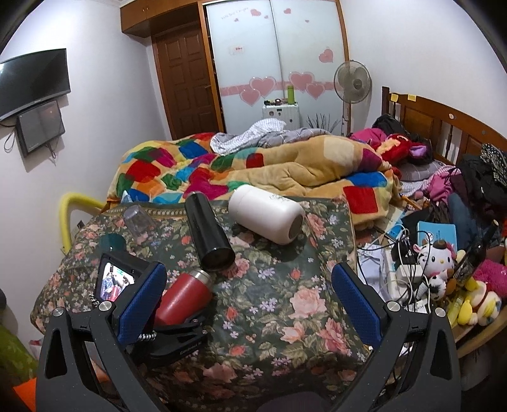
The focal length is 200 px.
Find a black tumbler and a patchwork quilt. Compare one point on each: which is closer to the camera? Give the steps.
Black tumbler: at (215, 254), depth ≈ 30.5 cm
Patchwork quilt: at (326, 166), depth ≈ 63.4 cm
Comparison: 30.5 < 63.4
Answer: black tumbler
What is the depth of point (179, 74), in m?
2.10
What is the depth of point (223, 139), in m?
1.06
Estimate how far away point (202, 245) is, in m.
0.31
